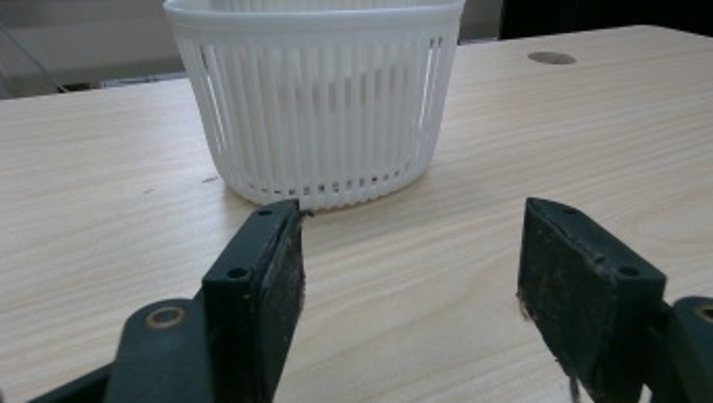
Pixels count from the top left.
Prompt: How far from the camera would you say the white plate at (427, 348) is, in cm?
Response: not in view

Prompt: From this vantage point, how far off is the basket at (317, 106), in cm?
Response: 21

